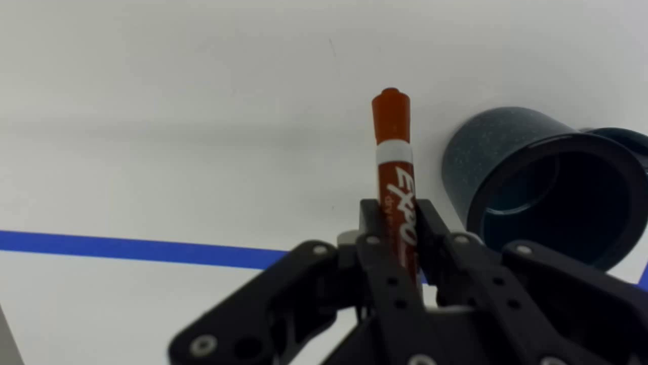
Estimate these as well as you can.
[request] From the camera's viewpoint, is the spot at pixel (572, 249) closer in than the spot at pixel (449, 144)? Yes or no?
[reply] Yes
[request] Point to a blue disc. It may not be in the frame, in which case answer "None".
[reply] None
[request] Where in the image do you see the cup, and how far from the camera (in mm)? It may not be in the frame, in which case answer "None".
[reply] (481, 147), 245 millimeters
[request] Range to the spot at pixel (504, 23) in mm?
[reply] 261 millimeters
